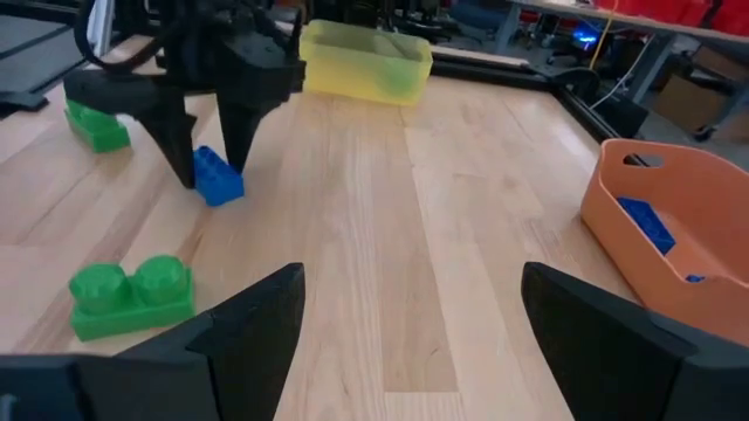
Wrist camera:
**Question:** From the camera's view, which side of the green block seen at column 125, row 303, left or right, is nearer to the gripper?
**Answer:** Right.

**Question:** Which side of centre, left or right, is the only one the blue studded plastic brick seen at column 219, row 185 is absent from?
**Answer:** Right.

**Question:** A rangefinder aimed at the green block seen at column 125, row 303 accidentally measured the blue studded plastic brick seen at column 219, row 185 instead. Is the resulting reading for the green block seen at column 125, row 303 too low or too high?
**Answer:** Too high.

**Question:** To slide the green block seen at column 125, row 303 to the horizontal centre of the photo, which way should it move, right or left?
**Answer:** Right.

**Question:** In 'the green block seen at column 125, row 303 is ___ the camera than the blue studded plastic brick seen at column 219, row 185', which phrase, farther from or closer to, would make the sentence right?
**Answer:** Closer to.

